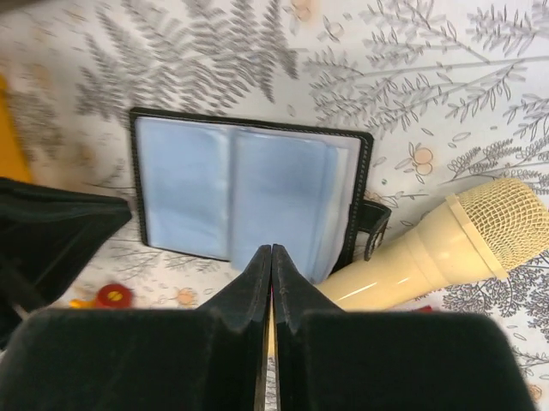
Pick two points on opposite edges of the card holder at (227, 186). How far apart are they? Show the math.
Actual size ≈ 17.1 cm
Edge pixels: (136, 185), (389, 212)
Size in the image = √((389 - 136)² + (212 - 185)²) = 254 px
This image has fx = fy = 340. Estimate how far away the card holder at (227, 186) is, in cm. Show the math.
Distance = focal length · actual size / size in the image = 340 · 17.1 / 254 = 22.9 cm
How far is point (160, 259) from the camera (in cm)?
26.5
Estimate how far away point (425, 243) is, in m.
0.18
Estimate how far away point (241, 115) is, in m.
0.21
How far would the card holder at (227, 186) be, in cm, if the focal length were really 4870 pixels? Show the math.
Distance = focal length · actual size / size in the image = 4870 · 17.1 / 254 = 327.9 cm
